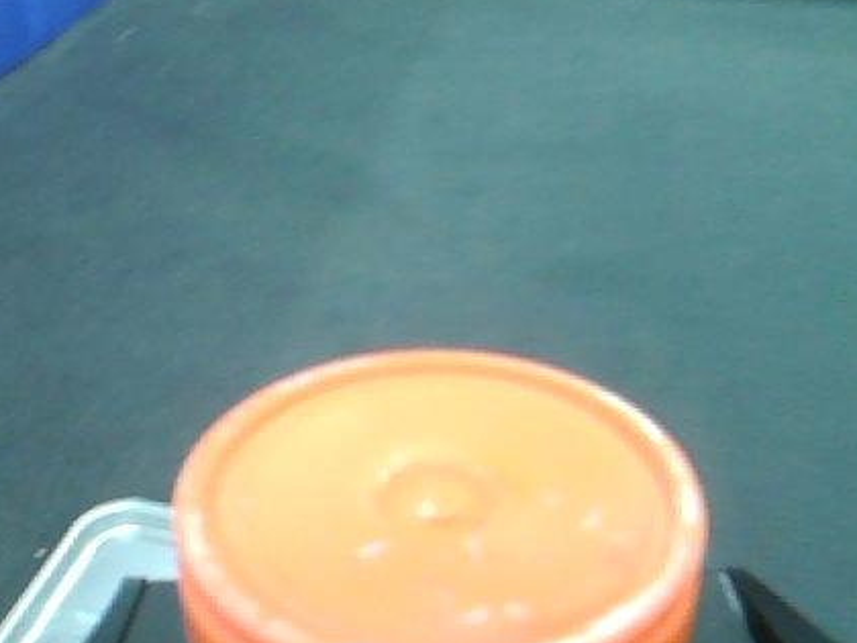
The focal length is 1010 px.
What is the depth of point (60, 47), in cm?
73.2
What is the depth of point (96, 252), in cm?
52.2
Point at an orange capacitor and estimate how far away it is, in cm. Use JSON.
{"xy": [439, 584], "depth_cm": 7.2}
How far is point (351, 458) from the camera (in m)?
0.084
